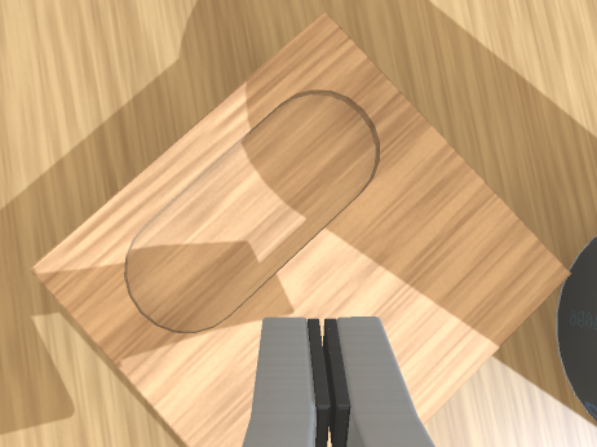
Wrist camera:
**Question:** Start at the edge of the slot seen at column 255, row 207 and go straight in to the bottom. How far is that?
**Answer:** 0.4 centimetres

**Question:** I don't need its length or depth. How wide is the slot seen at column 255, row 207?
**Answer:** 3.0 centimetres

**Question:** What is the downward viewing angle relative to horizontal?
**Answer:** 81°

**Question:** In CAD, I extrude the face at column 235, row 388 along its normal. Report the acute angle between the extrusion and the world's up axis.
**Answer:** 0°

